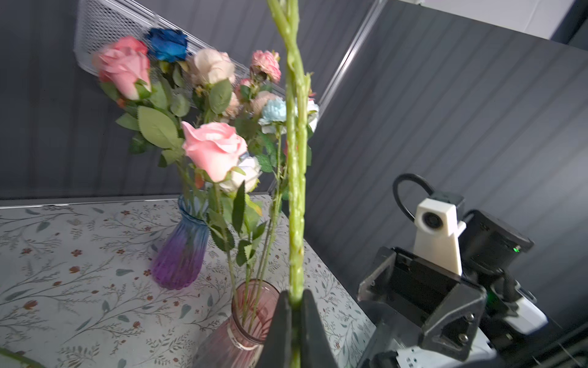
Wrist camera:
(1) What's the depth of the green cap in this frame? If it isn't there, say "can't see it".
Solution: can't see it
(2) At which pixel can you see a blue-purple vase, and how far away, in cm? If it isn't there, say "can't see it".
Solution: (181, 251), 44.7 cm
